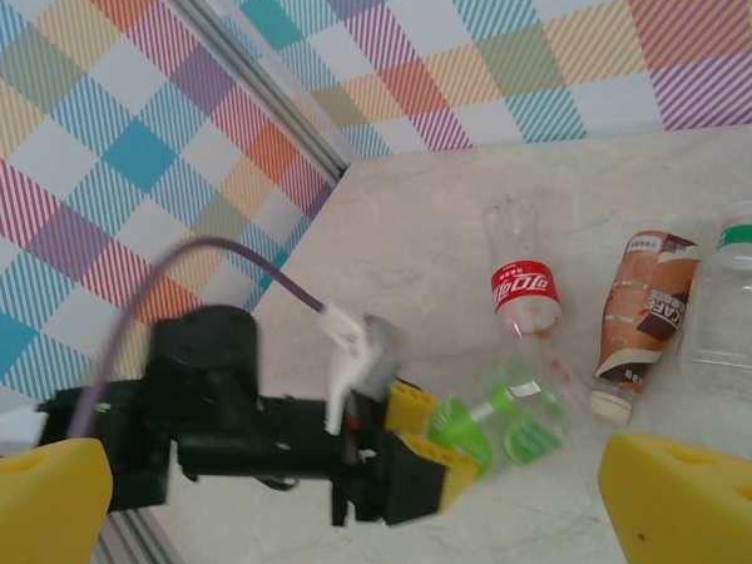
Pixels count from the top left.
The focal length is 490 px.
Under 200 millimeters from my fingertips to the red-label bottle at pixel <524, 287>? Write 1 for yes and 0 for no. 0
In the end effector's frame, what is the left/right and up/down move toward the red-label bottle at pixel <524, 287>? right: 169 millimeters, then down: 146 millimeters
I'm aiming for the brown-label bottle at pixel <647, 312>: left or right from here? right
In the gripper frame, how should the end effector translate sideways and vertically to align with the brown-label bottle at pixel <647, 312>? right: 241 millimeters, then down: 128 millimeters
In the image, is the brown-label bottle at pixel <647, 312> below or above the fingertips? above
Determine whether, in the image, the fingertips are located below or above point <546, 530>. above
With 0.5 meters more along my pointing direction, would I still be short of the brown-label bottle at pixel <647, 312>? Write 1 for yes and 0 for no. 0
